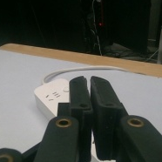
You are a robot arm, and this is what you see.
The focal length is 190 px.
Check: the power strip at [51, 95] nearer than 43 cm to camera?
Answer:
yes
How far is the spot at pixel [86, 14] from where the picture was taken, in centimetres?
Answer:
183.5
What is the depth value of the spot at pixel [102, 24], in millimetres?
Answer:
2127
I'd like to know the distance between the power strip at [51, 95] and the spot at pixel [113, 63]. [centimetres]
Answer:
25.1
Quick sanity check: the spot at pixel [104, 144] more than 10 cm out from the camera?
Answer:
no
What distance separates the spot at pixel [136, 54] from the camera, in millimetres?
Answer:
2069
